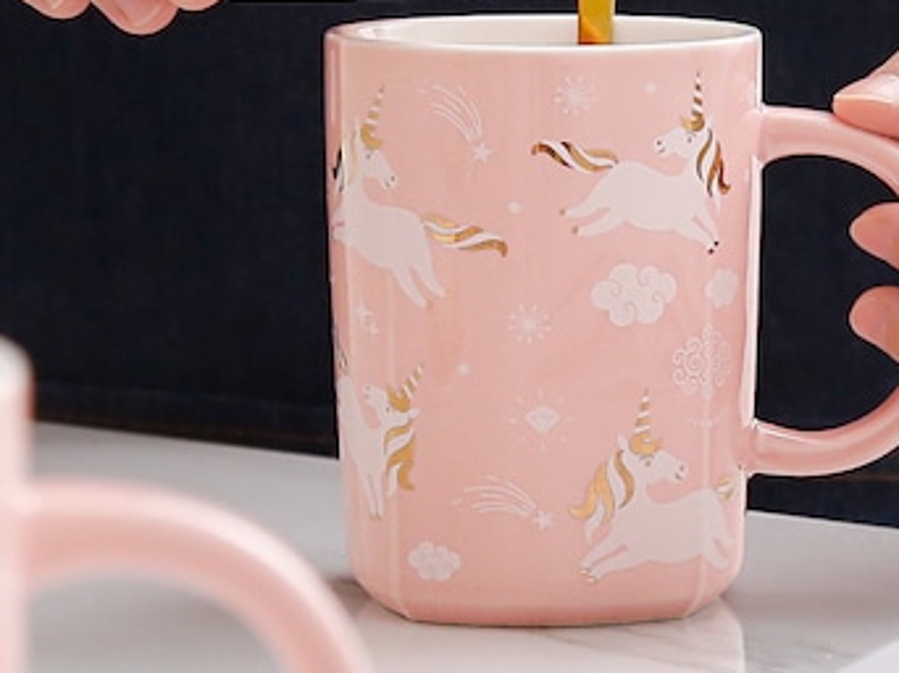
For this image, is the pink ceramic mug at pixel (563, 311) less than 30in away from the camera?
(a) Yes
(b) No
a

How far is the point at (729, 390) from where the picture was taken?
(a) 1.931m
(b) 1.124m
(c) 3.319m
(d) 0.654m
d

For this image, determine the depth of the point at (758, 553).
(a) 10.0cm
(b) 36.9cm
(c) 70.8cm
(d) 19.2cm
c

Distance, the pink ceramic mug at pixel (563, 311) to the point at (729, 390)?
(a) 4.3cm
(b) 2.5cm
a

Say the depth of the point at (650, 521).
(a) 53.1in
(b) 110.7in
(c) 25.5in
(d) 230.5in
c

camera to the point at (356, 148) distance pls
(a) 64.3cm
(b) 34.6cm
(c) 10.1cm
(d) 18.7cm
a

